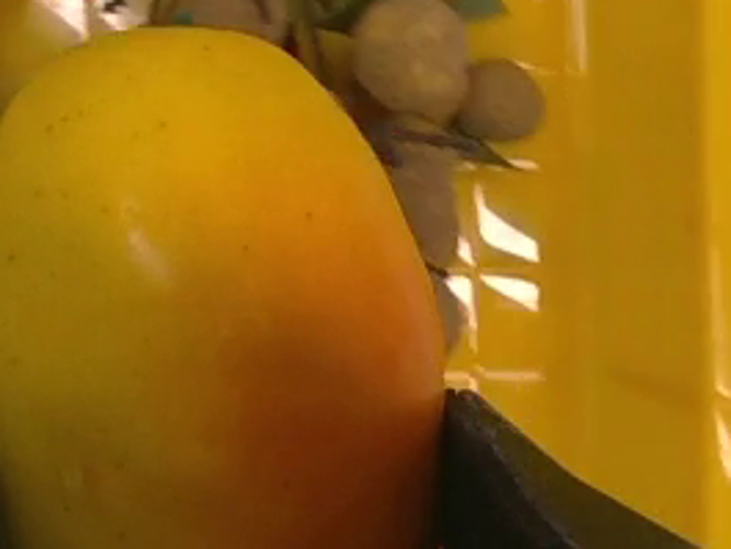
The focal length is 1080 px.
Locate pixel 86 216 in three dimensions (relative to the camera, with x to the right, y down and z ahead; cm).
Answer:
(-2.9, -0.6, 10.9)

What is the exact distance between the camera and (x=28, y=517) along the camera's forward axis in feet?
0.384

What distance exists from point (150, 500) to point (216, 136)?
39 millimetres

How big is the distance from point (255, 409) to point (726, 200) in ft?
0.540

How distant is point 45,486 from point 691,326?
0.176 m

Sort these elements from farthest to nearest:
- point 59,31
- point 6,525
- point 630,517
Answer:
point 59,31 > point 6,525 > point 630,517

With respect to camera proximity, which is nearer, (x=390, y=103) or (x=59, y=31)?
(x=390, y=103)

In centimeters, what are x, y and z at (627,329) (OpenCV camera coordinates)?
(6.5, 1.4, 27.8)

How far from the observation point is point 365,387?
118 millimetres

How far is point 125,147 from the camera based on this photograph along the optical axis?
0.363 ft

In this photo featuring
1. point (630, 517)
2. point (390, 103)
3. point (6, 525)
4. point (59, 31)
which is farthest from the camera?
point (59, 31)

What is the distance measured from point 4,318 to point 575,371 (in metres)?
0.207

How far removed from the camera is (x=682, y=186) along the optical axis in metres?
0.253

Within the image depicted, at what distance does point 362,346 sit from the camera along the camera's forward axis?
118 millimetres

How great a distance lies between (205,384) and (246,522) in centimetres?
1.5

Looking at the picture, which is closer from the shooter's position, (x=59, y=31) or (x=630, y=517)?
(x=630, y=517)

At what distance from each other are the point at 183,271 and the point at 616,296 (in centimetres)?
19.2

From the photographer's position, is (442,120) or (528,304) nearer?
(442,120)

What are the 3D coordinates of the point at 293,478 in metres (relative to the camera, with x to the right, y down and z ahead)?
(-0.008, 0.021, 0.114)

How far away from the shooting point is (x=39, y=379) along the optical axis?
0.368ft

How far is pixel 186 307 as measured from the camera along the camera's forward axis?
10.9 centimetres

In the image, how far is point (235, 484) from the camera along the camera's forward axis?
0.366ft

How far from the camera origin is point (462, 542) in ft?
0.417
